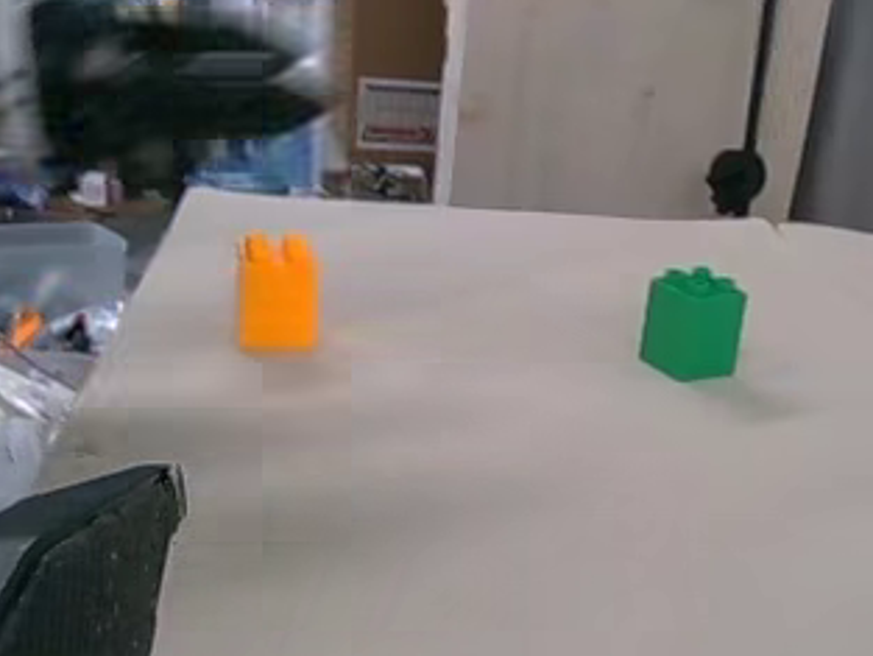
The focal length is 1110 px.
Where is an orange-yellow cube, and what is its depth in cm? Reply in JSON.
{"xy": [280, 280], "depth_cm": 46.4}
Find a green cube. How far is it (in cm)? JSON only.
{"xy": [687, 330], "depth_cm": 48.2}
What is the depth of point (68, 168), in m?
0.36
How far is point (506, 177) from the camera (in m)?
1.26
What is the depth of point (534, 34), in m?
1.21
